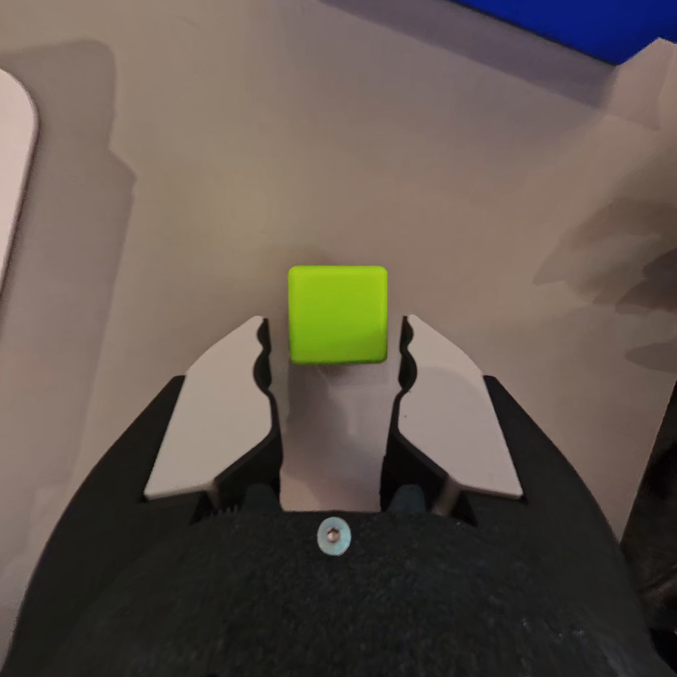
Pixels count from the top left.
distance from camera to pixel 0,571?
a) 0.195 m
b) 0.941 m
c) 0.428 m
a
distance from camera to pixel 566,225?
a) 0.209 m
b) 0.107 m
a
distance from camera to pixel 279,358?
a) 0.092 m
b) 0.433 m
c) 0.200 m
c
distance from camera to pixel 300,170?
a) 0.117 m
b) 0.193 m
b
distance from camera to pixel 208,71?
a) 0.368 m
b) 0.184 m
b
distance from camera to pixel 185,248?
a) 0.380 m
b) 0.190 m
b
